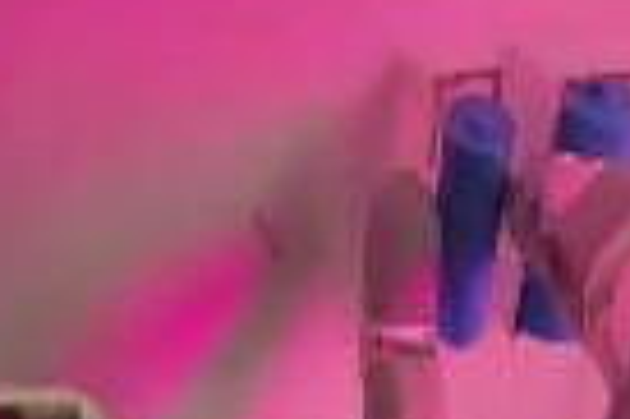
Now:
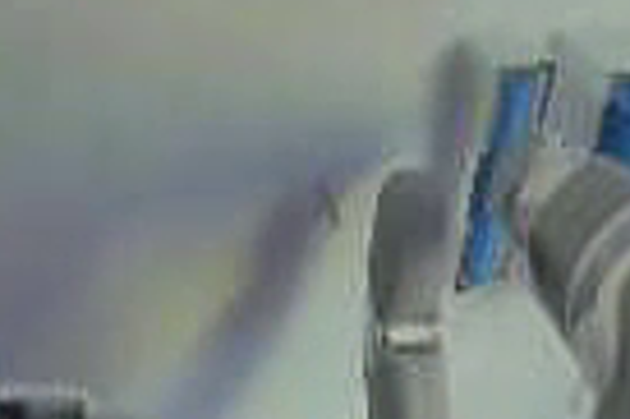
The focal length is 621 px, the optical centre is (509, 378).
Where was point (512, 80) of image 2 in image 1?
[453, 90]
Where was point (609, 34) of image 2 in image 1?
[565, 38]
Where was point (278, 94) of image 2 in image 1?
[221, 122]
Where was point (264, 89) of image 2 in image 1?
[206, 118]
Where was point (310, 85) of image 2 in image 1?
[254, 111]
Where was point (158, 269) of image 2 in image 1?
[109, 306]
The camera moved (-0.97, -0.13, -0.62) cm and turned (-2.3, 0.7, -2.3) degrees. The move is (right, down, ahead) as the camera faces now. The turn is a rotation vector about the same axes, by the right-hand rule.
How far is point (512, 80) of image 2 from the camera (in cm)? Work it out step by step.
Same point in image 1: (453, 90)
Lens distortion: too large to triangulate
Depth by eye ≈ 13.1 cm
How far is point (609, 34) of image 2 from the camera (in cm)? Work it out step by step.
Same point in image 1: (565, 38)
Lens distortion: too large to triangulate
Depth by eye ≈ 16.4 cm
